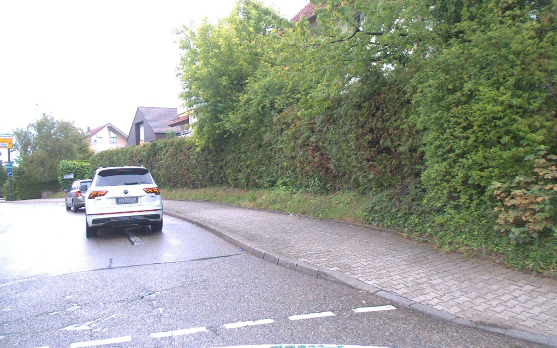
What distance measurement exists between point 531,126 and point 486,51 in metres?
1.26

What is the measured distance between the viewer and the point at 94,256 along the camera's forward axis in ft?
28.7

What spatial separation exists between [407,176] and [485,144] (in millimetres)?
2381

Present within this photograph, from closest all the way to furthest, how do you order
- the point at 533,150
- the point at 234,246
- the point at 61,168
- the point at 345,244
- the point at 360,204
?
the point at 533,150
the point at 345,244
the point at 234,246
the point at 360,204
the point at 61,168

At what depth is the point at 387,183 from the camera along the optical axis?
9602 mm

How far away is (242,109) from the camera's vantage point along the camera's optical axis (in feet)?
62.6

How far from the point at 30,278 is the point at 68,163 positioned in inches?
1656

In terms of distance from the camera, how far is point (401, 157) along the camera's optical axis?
9211 mm

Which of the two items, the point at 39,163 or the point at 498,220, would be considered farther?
the point at 39,163

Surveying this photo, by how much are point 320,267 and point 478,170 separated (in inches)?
110

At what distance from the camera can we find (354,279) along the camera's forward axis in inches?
241

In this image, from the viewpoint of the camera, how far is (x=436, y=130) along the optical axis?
24.7 ft

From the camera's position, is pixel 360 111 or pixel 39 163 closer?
pixel 360 111

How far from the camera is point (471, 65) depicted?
7.13m

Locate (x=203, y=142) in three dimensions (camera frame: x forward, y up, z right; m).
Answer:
(21.49, 1.25, -3.63)

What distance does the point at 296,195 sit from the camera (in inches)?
573

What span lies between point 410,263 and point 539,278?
1.66 m

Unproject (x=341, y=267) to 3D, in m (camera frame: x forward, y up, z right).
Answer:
(6.66, -1.31, 0.83)

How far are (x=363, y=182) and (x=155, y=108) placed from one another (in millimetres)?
55811

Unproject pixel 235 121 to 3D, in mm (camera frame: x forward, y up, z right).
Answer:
(16697, 1670, -1679)

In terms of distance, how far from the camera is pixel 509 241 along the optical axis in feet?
21.4

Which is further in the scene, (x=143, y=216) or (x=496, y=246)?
(x=143, y=216)

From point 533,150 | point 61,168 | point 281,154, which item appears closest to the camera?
point 533,150
